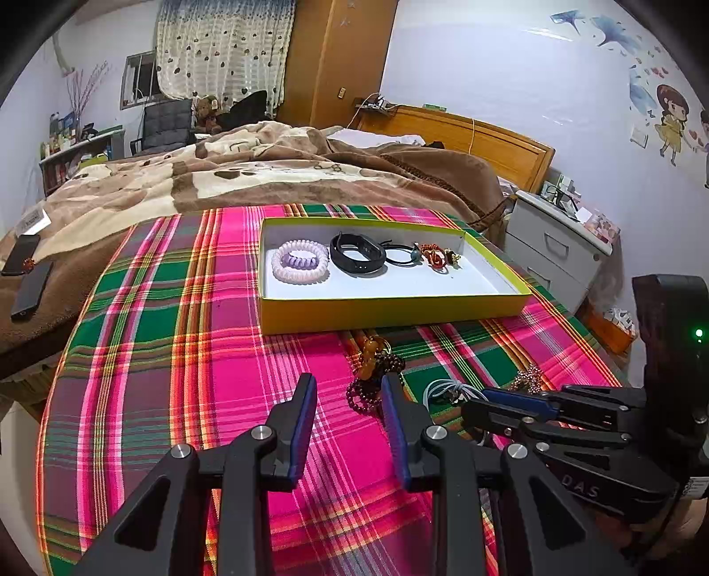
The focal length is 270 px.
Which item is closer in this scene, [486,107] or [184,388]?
[184,388]

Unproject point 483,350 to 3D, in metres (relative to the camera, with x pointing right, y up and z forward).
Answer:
(0.119, -0.037, 0.224)

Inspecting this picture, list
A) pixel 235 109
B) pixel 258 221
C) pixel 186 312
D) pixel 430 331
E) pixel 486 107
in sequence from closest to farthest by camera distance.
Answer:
1. pixel 186 312
2. pixel 430 331
3. pixel 258 221
4. pixel 486 107
5. pixel 235 109

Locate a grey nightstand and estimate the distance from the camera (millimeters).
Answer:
[554,248], 723 millimeters

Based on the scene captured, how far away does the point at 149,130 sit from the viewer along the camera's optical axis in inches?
55.42

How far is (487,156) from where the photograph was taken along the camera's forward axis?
1.126m

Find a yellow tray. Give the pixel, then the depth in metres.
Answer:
(390,313), 0.213 metres

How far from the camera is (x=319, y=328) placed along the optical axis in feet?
0.673

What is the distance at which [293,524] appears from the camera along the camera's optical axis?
0.102 m

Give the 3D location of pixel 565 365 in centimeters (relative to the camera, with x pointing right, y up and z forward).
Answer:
(23.4, -6.0, 22.6)

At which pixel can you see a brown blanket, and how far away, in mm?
(266, 177), 677 mm

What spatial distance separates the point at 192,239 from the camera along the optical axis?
0.951 feet

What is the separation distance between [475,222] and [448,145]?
0.867 meters

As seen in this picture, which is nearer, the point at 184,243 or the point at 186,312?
the point at 186,312

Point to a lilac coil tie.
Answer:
[300, 266]

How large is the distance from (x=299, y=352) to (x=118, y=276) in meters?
0.223

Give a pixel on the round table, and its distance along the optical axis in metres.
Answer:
[155, 355], 0.159 metres

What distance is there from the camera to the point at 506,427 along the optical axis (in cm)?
12.5

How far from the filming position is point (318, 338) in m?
0.204

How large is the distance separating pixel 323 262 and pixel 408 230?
0.142 meters

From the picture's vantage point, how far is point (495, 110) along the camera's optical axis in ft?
3.414

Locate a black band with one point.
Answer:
(357,258)

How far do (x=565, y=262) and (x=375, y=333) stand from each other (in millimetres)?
874
